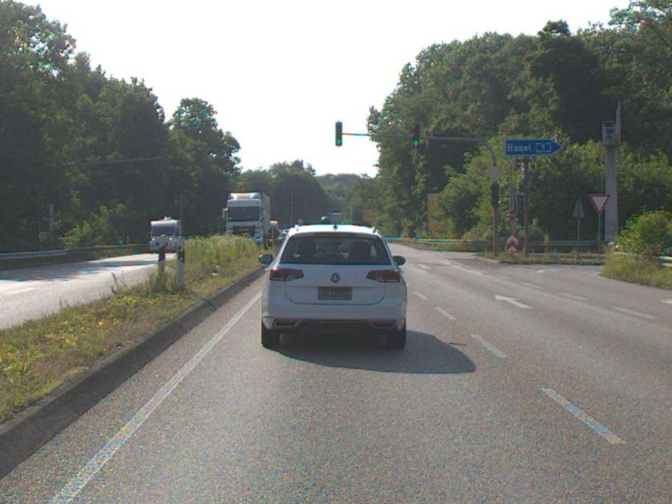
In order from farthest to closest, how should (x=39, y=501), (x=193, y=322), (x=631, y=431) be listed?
(x=193, y=322), (x=631, y=431), (x=39, y=501)

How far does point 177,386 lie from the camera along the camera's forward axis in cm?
1196

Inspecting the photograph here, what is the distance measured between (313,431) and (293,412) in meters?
0.77

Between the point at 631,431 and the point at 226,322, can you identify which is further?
the point at 226,322

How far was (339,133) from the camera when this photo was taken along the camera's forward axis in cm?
6401

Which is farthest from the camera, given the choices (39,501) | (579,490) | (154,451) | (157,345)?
(157,345)

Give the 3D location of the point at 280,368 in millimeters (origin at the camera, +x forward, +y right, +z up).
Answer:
(13710, -587, -1179)

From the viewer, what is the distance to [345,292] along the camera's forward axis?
14419 mm

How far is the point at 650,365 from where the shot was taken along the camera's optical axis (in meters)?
14.4

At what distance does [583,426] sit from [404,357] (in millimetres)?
5173

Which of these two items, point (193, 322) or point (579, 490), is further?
point (193, 322)

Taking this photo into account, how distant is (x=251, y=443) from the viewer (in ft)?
29.6

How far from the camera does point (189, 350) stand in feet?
50.8

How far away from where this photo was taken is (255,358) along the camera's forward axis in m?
14.7

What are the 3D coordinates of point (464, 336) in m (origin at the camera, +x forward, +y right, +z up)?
(17.95, 1.79, -1.12)

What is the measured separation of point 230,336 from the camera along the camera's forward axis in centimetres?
1748

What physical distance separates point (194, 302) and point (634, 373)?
10192 millimetres

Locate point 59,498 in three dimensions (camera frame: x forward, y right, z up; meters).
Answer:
(7.12, -1.52, -1.29)

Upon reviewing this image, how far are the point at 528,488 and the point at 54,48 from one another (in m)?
74.6

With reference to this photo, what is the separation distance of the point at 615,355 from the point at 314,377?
451cm

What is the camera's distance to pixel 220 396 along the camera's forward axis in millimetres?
11298

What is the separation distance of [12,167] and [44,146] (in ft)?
10.5

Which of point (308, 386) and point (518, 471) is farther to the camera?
point (308, 386)
